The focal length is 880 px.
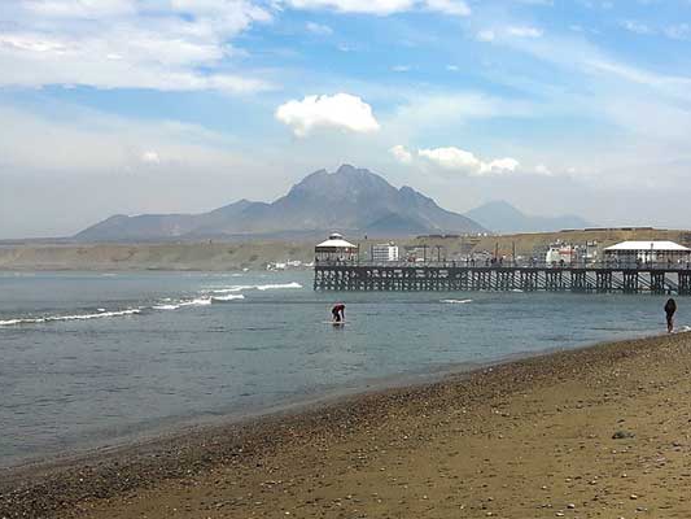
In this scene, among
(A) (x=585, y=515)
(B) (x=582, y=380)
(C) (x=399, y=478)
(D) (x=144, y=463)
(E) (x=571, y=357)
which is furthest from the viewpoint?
(E) (x=571, y=357)

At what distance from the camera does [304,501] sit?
402 inches

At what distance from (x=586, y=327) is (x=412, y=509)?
131ft

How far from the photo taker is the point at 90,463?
14.7m

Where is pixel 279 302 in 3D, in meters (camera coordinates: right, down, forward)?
(-5.76, 3.79, 77.12)

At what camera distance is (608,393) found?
16847 millimetres

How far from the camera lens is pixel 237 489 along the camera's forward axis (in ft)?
37.1

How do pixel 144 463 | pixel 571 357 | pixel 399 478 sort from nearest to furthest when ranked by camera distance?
pixel 399 478
pixel 144 463
pixel 571 357

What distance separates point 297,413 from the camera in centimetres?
1935

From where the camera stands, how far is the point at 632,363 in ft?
73.1

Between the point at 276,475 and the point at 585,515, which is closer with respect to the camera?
the point at 585,515

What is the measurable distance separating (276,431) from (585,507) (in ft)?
28.8

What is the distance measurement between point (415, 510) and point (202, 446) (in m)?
6.95

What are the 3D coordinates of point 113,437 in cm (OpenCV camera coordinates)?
(-461, 354, 1763)

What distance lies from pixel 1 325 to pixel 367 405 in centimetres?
3628

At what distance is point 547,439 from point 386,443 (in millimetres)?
2555

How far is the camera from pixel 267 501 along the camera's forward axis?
34.2 feet

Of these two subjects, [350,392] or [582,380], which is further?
[350,392]

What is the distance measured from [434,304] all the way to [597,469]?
63196 mm

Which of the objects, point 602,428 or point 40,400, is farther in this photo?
point 40,400

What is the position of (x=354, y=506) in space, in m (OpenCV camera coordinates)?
(0.10, 2.73, 9.75)

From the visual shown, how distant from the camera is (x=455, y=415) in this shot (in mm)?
15935

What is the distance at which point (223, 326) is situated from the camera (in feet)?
161
